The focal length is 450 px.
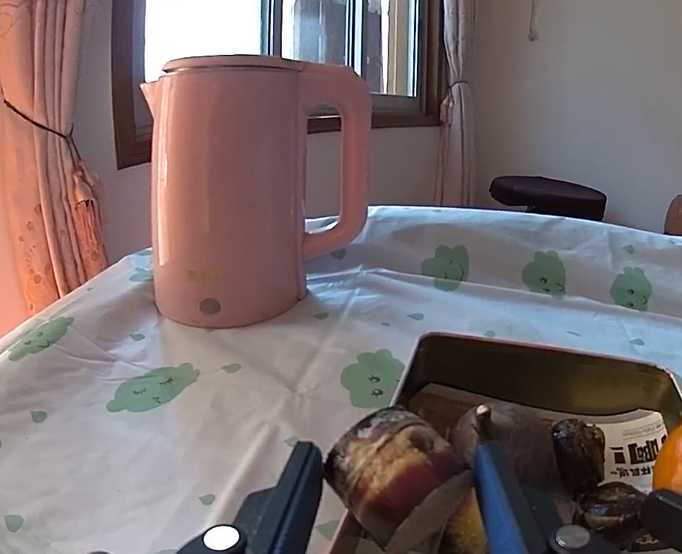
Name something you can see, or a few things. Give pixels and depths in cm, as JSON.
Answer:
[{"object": "cloud-print tablecloth", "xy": [120, 447], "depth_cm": 21.6}, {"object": "pink kettle", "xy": [243, 194], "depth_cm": 32.8}]

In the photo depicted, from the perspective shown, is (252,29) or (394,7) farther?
(394,7)

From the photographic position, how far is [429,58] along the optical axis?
6.942 feet

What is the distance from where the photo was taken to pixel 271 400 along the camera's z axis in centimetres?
25.4

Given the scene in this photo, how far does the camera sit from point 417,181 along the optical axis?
2177 millimetres

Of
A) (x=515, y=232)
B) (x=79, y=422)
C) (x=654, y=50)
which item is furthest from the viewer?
(x=654, y=50)

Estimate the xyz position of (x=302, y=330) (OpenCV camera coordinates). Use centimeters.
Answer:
(-3.0, 4.1, 33.8)

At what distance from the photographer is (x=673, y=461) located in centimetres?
9.6

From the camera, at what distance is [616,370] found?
203 mm

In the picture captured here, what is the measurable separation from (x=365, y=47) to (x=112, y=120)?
47.96 inches

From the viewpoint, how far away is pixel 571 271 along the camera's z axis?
1.249 feet

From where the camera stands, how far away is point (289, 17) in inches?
54.47

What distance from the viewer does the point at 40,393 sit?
0.242 metres

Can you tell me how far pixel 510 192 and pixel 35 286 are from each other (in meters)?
1.895

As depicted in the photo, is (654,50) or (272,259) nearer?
(272,259)

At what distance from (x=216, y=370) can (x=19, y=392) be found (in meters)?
0.146

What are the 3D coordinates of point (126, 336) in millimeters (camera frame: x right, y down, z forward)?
(-175, 42, 327)

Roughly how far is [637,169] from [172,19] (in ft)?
7.479
